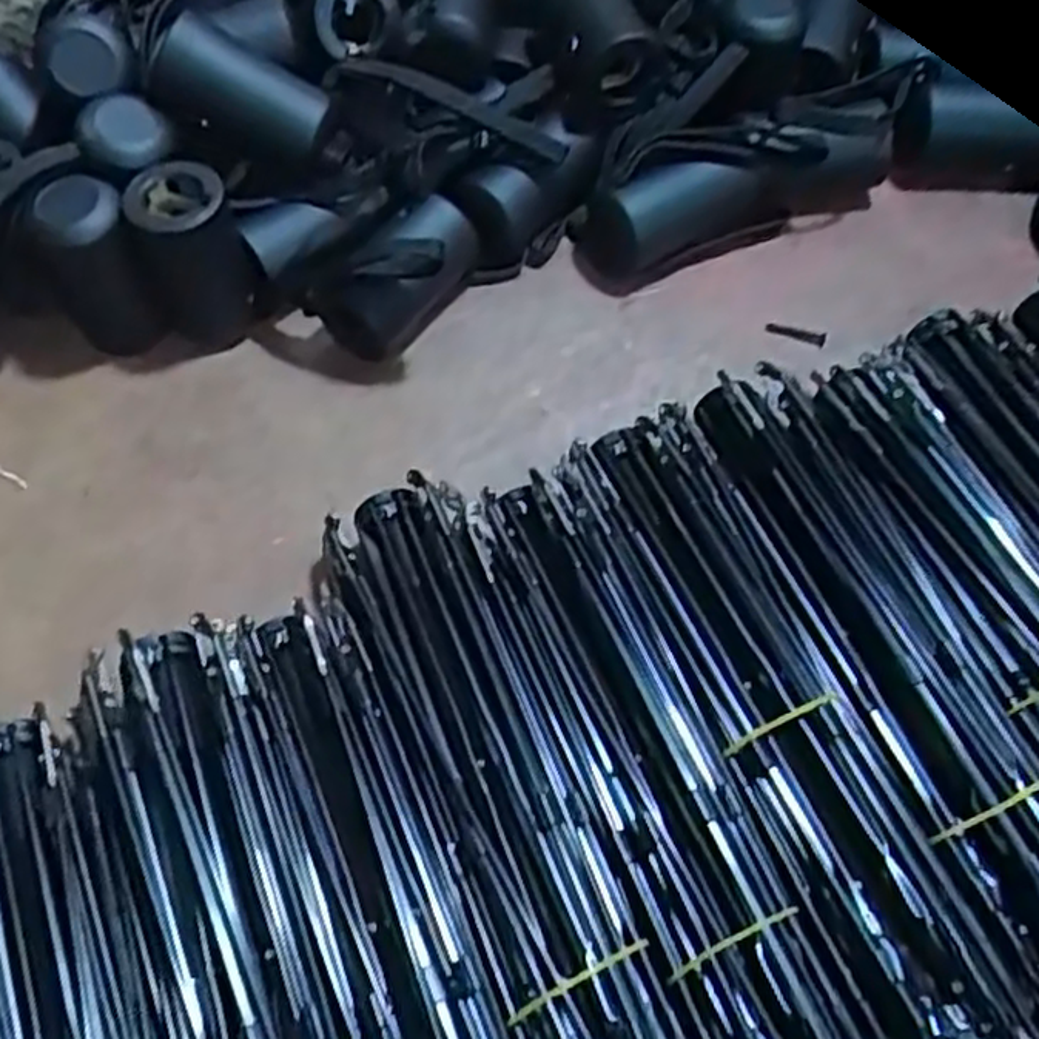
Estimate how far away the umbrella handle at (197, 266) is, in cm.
36.9
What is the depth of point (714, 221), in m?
0.38
